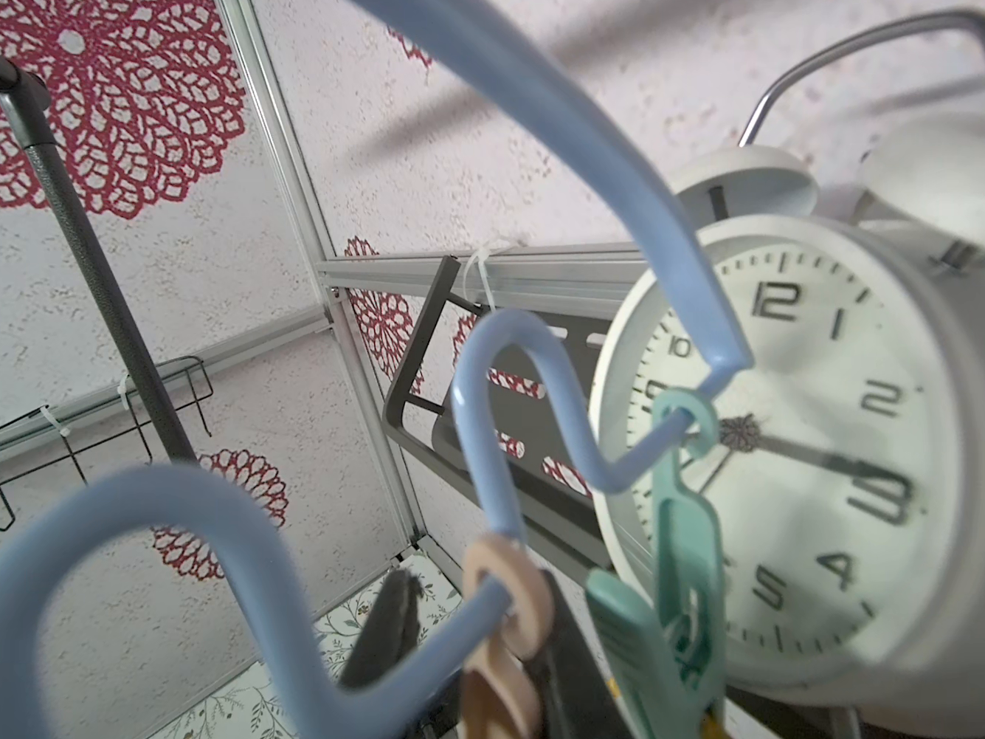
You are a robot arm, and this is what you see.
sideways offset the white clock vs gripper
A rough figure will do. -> 8 cm right
